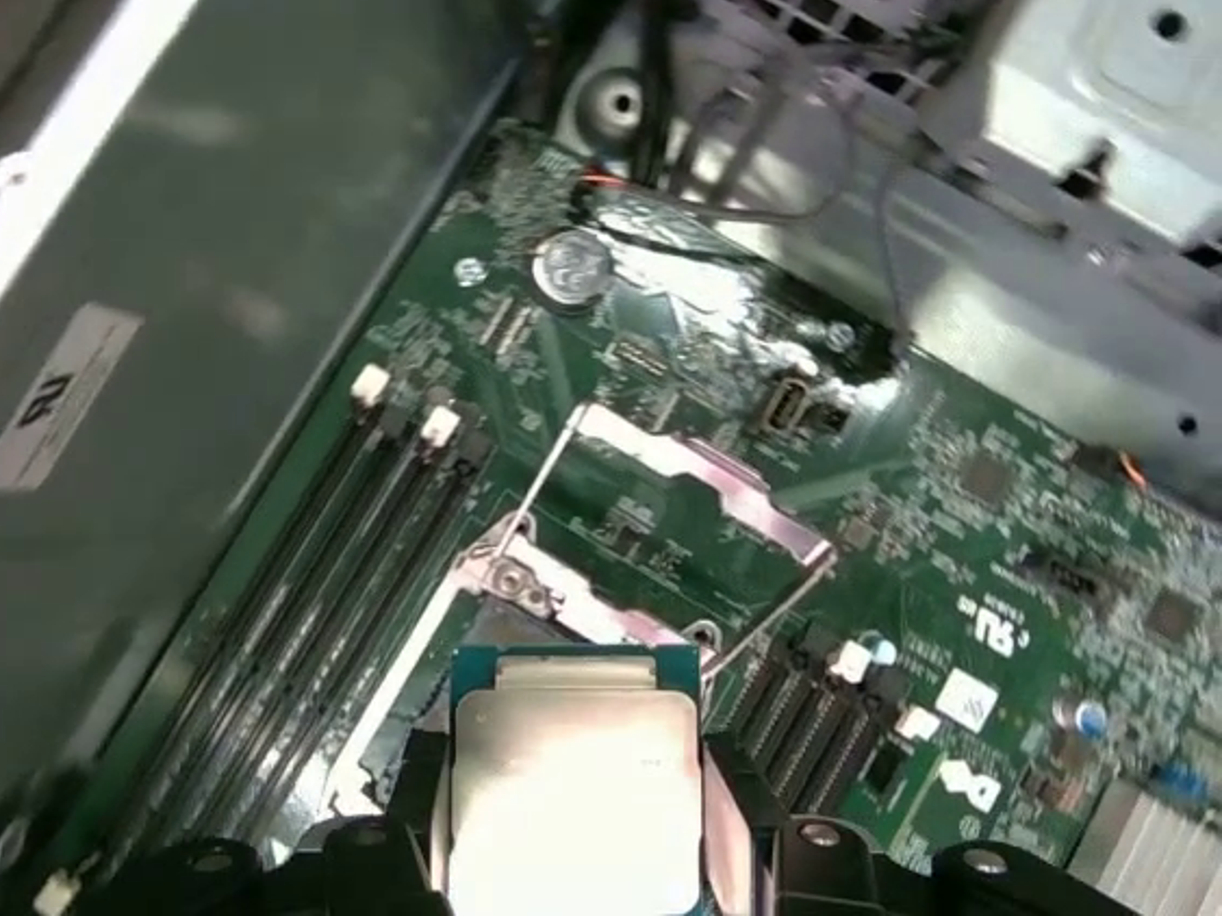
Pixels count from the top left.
**For a 1 cm opening, is the coin battery narrow enough? Reply YES or NO.**
NO

